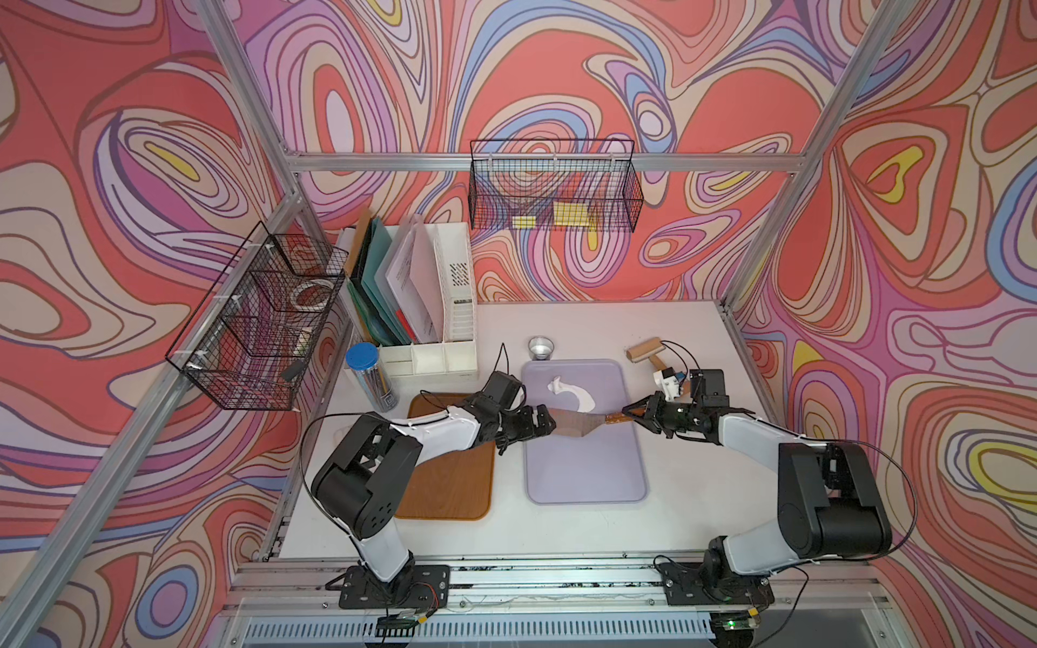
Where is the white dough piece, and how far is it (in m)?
(583, 403), 0.992 m
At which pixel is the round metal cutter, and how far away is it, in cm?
(540, 346), 111.2 cm
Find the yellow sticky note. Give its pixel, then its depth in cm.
(565, 213), 91.7 cm
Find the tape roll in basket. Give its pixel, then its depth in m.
(295, 295), 0.878 m
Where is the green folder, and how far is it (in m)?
(388, 331), 0.974 m
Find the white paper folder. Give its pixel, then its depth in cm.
(412, 278), 85.9 cm
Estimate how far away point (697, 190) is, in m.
0.992
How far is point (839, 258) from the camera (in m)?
0.827
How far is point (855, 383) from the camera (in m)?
0.787
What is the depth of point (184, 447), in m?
0.666
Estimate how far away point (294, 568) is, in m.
0.784
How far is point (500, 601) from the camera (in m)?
0.742
